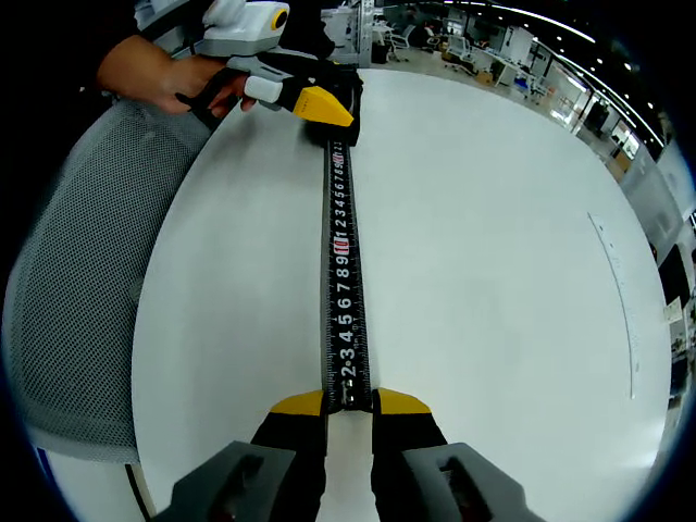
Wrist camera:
Q: How wide does the black round plastic tape measure at (346,359) measure?
A: ~0.021 m
